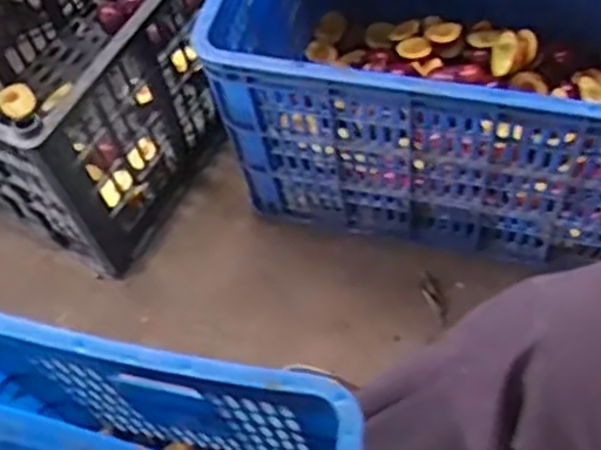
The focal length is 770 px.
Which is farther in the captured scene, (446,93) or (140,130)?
(140,130)

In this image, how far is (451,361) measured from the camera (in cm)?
60.4

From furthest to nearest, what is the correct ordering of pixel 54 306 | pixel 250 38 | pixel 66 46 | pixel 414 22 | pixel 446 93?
pixel 66 46 > pixel 414 22 > pixel 54 306 > pixel 250 38 > pixel 446 93

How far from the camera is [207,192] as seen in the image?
1052 millimetres

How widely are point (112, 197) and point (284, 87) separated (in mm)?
283

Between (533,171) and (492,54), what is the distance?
0.264 metres

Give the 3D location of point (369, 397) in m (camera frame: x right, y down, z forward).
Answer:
(0.066, 0.166, 0.734)

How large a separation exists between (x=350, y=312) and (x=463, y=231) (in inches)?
6.71

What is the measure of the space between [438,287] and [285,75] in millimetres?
352

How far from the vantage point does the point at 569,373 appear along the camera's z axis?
1.398ft

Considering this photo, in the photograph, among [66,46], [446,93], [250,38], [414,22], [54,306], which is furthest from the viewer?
[66,46]

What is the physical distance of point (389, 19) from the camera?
111.9 cm

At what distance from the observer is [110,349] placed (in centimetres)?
61.2

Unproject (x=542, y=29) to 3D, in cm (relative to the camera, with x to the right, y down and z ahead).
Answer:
(33.8, -27.2, 105.1)

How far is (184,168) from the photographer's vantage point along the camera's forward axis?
1052 millimetres

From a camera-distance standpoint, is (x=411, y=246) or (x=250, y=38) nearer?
(x=250, y=38)

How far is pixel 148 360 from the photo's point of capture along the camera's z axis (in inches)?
24.03

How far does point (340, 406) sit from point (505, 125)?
1.113 feet

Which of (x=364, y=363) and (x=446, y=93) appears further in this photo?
(x=364, y=363)

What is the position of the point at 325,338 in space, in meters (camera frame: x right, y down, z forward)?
(0.032, 0.139, 0.941)

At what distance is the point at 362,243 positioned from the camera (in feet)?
3.251

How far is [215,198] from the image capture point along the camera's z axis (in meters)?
1.049

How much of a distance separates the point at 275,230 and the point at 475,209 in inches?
10.71
